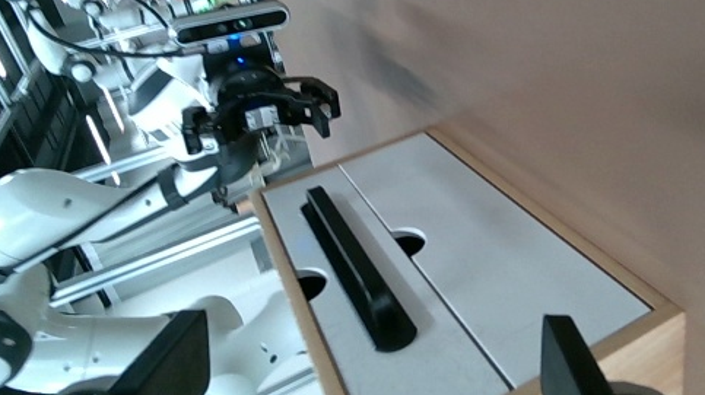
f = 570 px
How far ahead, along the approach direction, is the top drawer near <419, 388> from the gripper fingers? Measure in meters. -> around 0.132 meters
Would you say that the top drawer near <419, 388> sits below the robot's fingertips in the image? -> yep
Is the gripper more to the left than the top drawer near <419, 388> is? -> yep
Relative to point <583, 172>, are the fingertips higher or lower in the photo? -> lower
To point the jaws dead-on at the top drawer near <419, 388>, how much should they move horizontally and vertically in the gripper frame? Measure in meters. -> 0.014 meters right; 0.103 meters down
